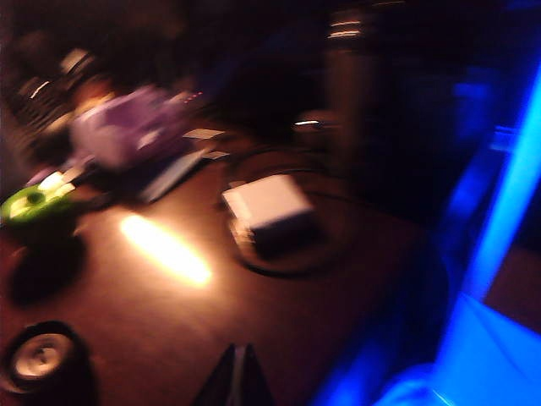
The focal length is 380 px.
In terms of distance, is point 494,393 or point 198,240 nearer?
point 494,393

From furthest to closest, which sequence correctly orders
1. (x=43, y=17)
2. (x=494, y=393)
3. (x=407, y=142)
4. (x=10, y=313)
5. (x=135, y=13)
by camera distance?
1. (x=43, y=17)
2. (x=135, y=13)
3. (x=407, y=142)
4. (x=10, y=313)
5. (x=494, y=393)

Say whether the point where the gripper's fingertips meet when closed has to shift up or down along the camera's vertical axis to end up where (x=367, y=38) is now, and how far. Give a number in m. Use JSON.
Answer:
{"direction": "up", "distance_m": 0.204}

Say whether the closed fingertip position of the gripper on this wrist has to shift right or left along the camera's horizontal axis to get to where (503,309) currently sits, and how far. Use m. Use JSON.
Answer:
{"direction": "right", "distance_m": 0.198}

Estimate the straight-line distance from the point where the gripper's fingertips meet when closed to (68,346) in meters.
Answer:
0.288

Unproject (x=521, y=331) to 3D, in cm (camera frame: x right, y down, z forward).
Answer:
(19.6, 10.4, 30.8)

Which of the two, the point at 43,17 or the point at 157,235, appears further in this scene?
the point at 43,17

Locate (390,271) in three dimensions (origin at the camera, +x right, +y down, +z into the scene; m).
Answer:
(0.119, 0.073, 0.399)

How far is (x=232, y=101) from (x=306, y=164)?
0.254 metres

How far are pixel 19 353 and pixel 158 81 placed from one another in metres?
0.636

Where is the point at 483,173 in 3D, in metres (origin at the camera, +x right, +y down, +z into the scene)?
(0.283, -0.038, 0.525)

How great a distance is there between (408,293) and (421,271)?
0.032 meters

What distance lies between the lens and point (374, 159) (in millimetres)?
468

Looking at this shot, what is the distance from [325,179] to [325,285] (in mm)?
182

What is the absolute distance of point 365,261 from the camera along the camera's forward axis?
412mm

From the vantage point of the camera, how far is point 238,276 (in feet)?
1.351

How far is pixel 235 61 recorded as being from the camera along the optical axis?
0.747 m

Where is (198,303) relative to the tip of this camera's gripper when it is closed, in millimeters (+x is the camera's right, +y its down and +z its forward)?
(-69, 65, 294)

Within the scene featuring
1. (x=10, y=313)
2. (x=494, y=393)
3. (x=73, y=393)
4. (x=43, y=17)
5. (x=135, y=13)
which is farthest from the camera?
(x=43, y=17)

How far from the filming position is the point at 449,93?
0.502 m

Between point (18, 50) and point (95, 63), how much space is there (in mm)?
156

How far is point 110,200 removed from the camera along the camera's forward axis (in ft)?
1.769

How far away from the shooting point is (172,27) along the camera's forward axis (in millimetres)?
661

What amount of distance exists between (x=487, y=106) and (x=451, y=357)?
0.351 metres

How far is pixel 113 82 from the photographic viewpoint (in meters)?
0.861

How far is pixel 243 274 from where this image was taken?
0.414 metres

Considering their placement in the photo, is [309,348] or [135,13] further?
[135,13]
